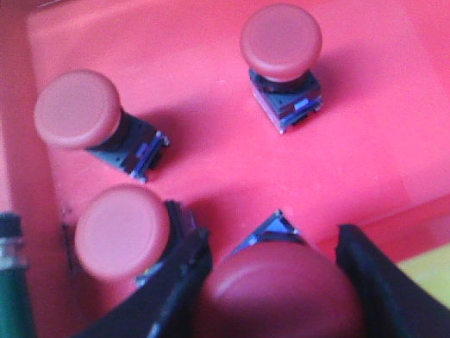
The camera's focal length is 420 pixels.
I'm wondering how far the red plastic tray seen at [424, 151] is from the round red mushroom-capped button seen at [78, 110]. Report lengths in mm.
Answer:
Just about 190 mm.
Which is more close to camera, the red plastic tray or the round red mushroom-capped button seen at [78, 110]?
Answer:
I'd say the round red mushroom-capped button.
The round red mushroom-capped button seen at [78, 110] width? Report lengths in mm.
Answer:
About 38 mm, judging by the image.
